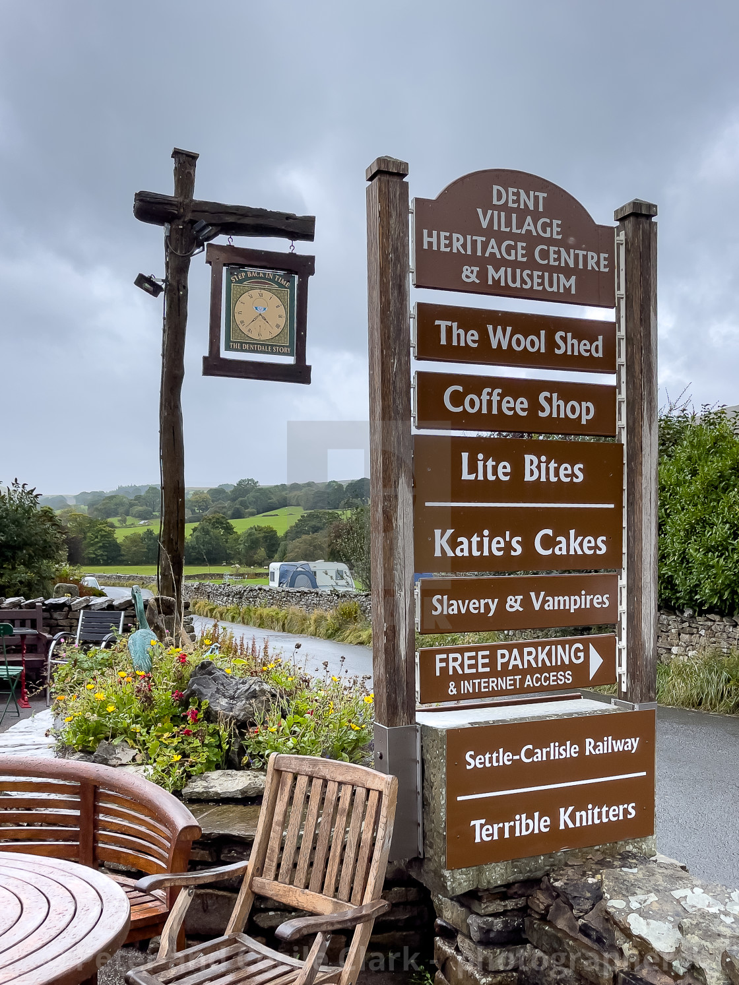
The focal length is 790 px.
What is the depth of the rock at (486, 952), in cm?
296.3
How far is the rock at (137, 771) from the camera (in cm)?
391.0
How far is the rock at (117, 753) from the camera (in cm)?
416.8
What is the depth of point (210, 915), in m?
3.37
